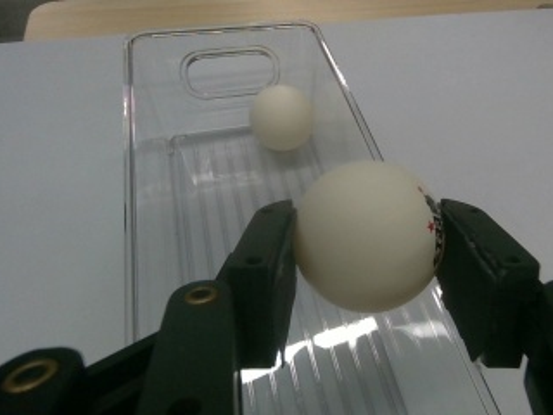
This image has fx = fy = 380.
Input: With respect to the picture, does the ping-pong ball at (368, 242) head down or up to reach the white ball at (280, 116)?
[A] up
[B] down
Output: [A] up
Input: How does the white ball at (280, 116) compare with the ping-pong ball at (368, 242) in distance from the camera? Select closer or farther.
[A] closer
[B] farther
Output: [B] farther
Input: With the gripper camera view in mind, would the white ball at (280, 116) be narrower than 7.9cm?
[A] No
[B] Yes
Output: [B] Yes
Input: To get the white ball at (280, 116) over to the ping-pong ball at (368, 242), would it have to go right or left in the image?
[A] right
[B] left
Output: [A] right
